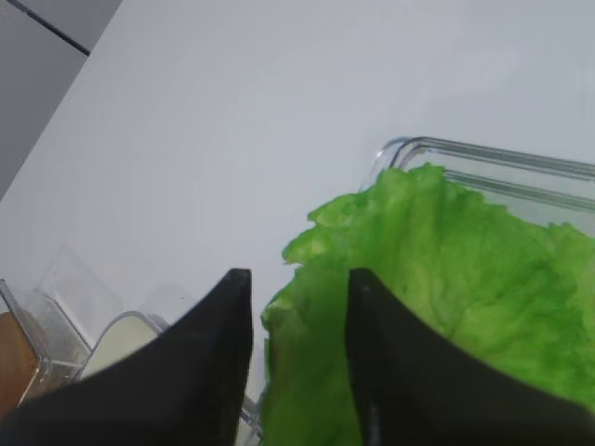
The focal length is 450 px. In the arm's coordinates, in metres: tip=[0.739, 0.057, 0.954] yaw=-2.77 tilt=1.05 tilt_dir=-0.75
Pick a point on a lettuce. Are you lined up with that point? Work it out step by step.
Lettuce: at (447, 306)
Spot straight below the gripper: (318, 310)
Offset right in the image ≈ 0.022 m
Offset up in the image ≈ 0.009 m
Image right, in the arm's axes = (cos(yaw), sin(yaw)) = (cos(-2.77), sin(-2.77)) = (-0.932, -0.363)
Image up, in the arm's axes = (-sin(yaw), cos(yaw)) = (0.363, -0.932)
Move = offset right × image right + offset up × image up = 0.022 × (-0.932, -0.363) + 0.009 × (0.363, -0.932) = (-0.017, -0.016) m
New position = tip + move = (0.739, 0.057) + (-0.017, -0.016) = (0.722, 0.041) m
Length of the move = √((-0.017)² + (-0.016)²) = 0.023 m
Lined up (within 0.02 m)? 0.023 ≥ 0.02, so no
